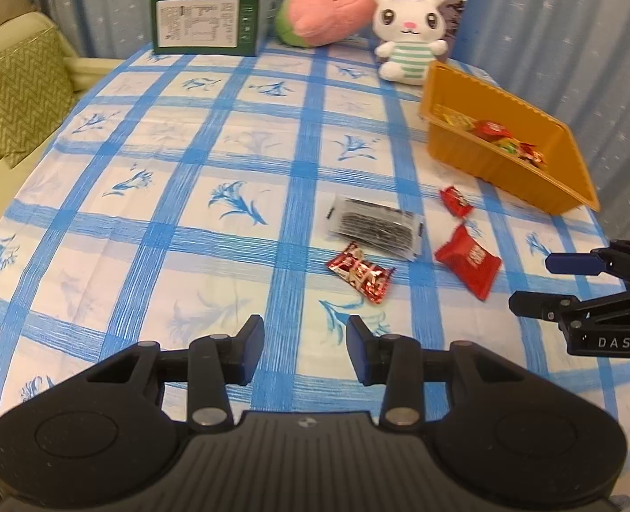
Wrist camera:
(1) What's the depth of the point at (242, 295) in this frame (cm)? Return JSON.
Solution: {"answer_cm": 25.3}
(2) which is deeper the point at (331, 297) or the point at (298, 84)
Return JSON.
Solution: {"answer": "point at (298, 84)"}
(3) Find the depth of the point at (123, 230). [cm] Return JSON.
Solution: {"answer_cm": 26.8}
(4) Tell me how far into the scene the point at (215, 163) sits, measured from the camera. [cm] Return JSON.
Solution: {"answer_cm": 33.2}
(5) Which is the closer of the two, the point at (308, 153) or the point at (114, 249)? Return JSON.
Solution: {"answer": "point at (114, 249)"}
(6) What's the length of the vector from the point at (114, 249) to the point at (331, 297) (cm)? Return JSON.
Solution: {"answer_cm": 19.6}
